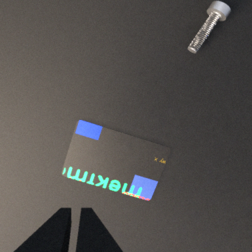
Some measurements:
Q: how much further forward from the jaw tips to the bolt
(in m)
A: Roughly 0.063 metres
Q: Measure how far the card is from the gripper's fingertips. (in m)
A: Roughly 0.075 metres
Q: Self-check: in my camera frame, up or down to aim at the bolt?
A: Up
Q: Should the hand be moved left or right to match up with the bolt?
A: Right
